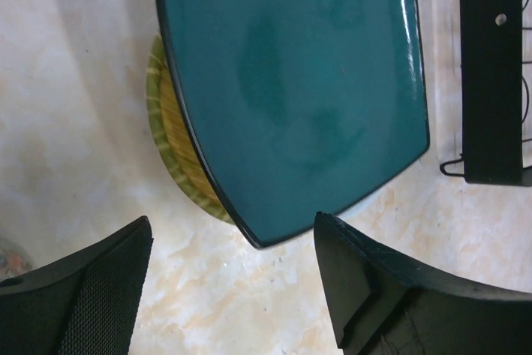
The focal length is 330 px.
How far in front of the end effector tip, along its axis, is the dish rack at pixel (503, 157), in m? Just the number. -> 0.128
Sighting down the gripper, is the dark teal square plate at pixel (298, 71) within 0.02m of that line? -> no
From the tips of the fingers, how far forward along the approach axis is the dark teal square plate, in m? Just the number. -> 0.089
